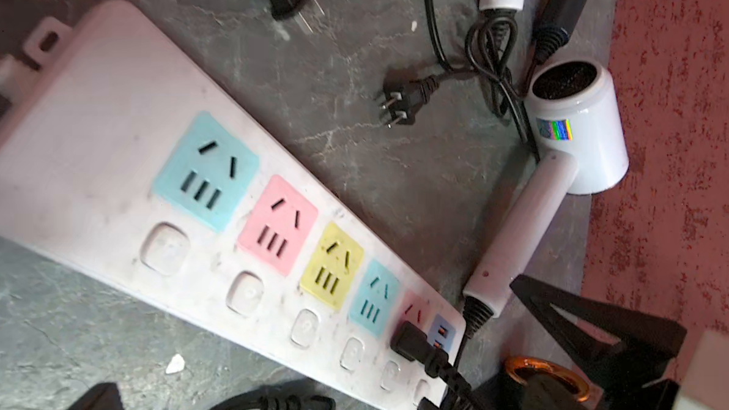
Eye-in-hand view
(1) If you scanned the image starting at its left edge, which would you reach last, the white blow dryer at (569, 101) or the power strip at (125, 173)?
Solution: the white blow dryer
(2) If the photo were rotated a quarter turn counterclockwise, would the white blow dryer at (569, 101) end up nearer the top or bottom?
Solution: top
(3) Suppose someone stood far beyond both objects, looking straight back toward the camera. Which would be nearer to them, the white blow dryer at (569, 101) or the power strip at (125, 173)?
Solution: the white blow dryer
(4) Poking the power strip at (125, 173) so it moves away from the image's vertical centre line: left or right side?
Solution: right
(5) Which of the white blow dryer at (569, 101) or the power strip at (125, 173) leaves more empty space between itself and the top of the image?
Solution: the power strip
